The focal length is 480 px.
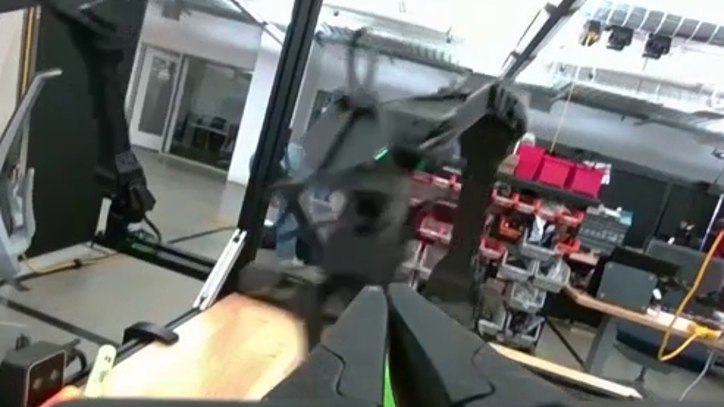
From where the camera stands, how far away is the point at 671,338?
203.0cm

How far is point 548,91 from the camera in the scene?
160.14 inches

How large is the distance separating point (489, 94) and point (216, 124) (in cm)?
437.2

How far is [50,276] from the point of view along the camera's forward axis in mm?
2448

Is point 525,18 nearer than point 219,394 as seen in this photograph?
No

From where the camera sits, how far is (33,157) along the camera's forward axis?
2286 millimetres

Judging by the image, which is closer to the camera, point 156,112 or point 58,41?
point 58,41

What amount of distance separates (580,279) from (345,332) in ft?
8.116

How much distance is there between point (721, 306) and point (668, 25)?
2.189 m

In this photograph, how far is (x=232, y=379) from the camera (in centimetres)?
52.7

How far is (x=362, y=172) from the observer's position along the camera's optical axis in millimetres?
356

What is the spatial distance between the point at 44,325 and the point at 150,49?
3.400m

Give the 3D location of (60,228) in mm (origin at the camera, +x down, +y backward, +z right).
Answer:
(143, -2626, -1744)

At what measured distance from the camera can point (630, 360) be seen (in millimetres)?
2423

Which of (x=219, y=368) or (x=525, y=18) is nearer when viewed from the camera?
(x=219, y=368)

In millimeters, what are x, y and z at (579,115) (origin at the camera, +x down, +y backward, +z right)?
(-724, -4042, 1783)

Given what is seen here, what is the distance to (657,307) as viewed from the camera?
85.26 inches

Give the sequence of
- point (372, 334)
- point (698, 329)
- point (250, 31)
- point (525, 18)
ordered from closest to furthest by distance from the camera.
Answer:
point (372, 334) < point (698, 329) < point (525, 18) < point (250, 31)

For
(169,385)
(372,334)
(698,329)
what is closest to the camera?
(372,334)

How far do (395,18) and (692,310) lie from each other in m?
3.274

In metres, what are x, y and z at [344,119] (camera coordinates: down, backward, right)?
(-0.064, -0.368, -0.014)

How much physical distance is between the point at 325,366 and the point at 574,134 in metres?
4.359

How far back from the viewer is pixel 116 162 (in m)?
0.799
